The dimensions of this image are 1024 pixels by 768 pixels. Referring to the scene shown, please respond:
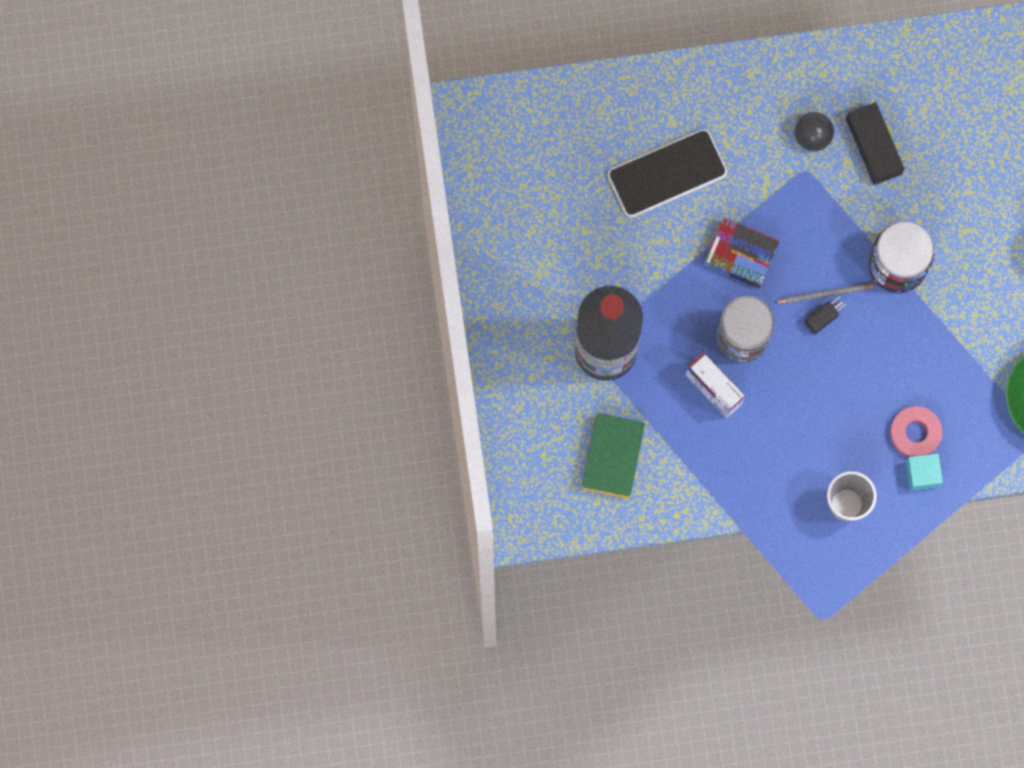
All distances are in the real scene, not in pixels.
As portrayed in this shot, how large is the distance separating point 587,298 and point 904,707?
1.345m

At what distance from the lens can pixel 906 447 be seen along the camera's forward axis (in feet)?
17.028

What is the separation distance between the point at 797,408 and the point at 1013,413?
0.300 meters

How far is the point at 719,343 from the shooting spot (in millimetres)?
5211

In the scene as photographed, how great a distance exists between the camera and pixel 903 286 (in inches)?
204.59

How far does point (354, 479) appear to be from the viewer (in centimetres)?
612.2

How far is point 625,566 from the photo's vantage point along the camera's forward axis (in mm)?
6097

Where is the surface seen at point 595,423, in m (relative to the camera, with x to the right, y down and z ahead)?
(0.116, 0.055, 5.192)

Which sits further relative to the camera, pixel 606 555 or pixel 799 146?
pixel 606 555

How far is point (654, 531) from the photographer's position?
5190 mm

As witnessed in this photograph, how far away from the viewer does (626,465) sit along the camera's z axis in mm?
5181

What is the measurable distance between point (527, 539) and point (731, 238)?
0.511 metres

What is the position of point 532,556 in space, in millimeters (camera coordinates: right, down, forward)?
(28, 240, 5184)

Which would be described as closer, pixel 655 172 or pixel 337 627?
pixel 655 172

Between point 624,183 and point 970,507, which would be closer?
point 624,183

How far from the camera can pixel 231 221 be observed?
20.342 feet

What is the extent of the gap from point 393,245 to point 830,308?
1177 millimetres
